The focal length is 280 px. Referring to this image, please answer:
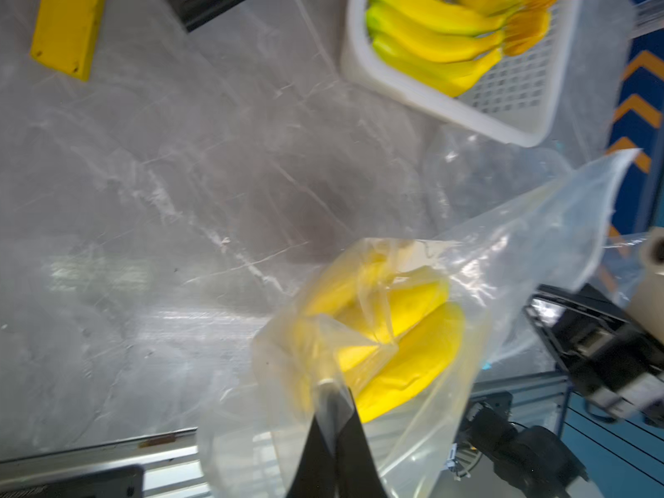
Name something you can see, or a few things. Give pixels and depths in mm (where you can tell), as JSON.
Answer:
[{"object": "white basket", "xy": [487, 125], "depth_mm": 270}, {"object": "bag", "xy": [529, 241]}]

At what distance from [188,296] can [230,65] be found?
0.215 m

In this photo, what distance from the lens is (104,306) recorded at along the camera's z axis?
260mm

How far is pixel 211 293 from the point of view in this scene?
29.4 centimetres

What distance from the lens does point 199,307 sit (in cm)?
29.2

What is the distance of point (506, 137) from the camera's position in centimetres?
28.3

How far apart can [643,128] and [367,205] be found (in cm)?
66.4

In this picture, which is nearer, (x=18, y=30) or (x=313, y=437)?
(x=313, y=437)

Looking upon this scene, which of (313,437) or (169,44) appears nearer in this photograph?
(313,437)

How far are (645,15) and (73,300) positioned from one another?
1.035 meters

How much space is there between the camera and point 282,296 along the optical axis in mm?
326

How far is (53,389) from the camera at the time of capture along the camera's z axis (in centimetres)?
25.5

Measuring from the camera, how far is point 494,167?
1.416 feet

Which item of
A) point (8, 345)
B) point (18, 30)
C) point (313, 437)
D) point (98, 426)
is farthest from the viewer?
point (98, 426)

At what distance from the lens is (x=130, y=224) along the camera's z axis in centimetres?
25.7

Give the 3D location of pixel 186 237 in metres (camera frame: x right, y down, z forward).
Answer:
(-0.142, -0.011, 0.277)

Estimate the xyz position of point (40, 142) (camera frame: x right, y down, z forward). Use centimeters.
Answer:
(-23.1, -7.9, 22.4)

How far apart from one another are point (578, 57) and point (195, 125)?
0.635 metres
